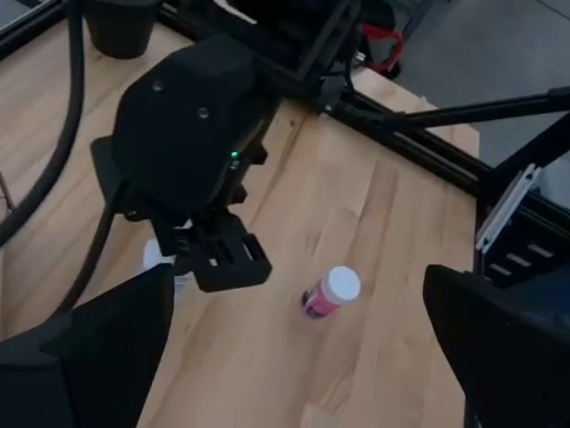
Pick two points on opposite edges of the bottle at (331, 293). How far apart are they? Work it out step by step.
Physical size ≈ 3.4 cm
Edges: (320, 280), (341, 306)
Size in pixels = sqrt((341 - 320)^2 + (306 - 280)^2) = 33 px
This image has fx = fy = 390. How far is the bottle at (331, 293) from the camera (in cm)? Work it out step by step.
Distance from the camera = focal length * physical size / size in pixels = 390 * 3.4 / 33 = 40.2 cm
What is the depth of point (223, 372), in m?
0.40
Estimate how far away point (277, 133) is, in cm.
59.5
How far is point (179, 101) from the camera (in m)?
0.17
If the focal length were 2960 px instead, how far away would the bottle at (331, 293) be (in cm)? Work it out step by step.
Distance from the camera = focal length * physical size / size in pixels = 2960 * 3.4 / 33 = 305.0 cm
